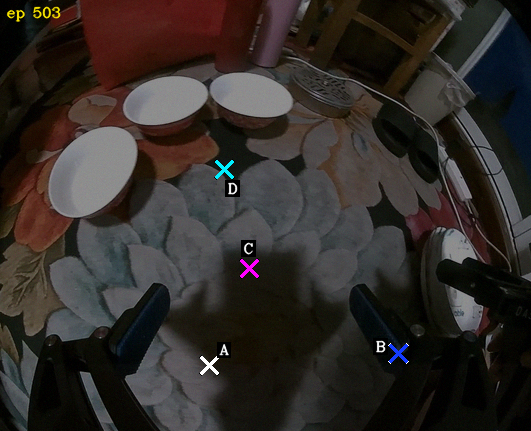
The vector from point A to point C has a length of 107 millimetres.
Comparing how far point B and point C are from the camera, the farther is point C.
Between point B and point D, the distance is 246 millimetres.
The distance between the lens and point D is 255 millimetres.
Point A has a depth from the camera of 160 millimetres.
